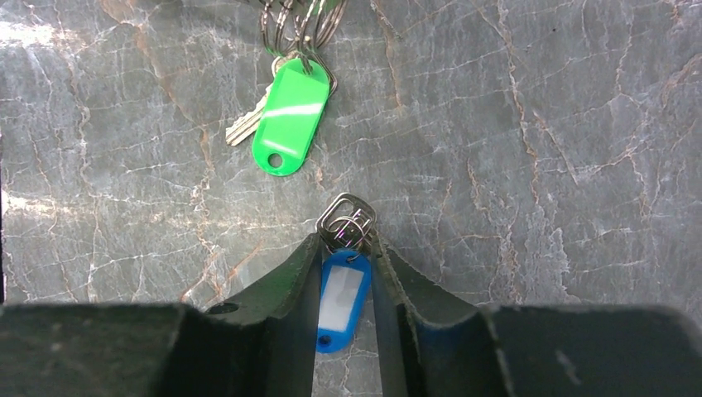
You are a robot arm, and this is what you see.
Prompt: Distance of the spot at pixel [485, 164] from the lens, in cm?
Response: 15.1

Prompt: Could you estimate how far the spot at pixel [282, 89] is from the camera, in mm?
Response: 143

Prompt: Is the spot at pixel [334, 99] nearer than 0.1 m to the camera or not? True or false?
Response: false

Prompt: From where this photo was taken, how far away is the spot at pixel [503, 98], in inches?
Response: 5.8

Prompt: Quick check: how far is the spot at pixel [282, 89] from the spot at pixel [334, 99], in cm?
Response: 2.2

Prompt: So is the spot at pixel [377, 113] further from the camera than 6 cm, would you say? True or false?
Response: true

